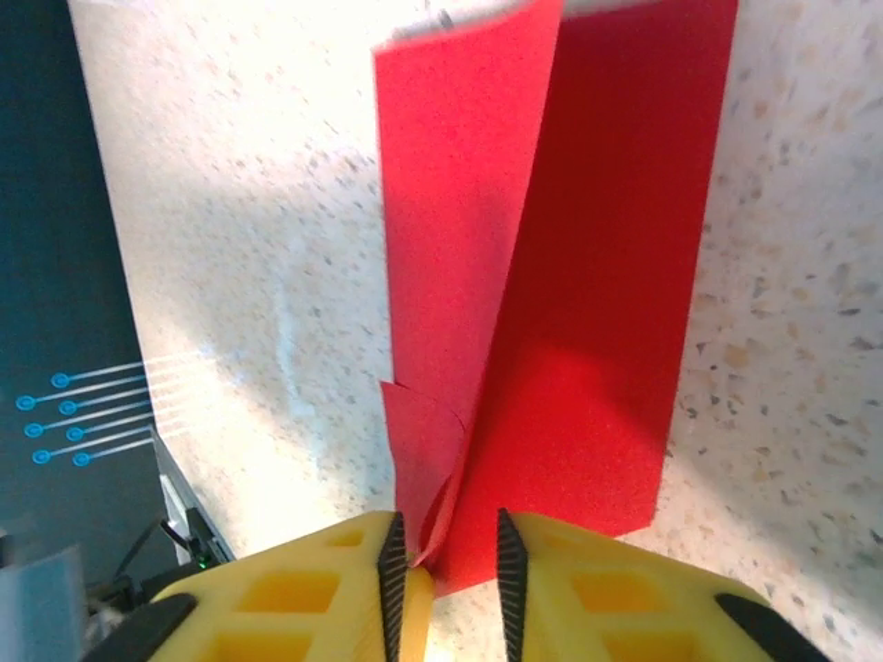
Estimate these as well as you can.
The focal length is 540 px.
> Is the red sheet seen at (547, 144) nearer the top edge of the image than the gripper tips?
Yes.
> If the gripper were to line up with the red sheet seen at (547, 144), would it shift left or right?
Right.
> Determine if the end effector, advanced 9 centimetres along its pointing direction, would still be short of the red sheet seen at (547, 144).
no
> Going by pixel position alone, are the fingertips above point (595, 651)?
Yes.
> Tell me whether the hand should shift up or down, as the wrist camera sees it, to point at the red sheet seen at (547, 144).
The answer is up.
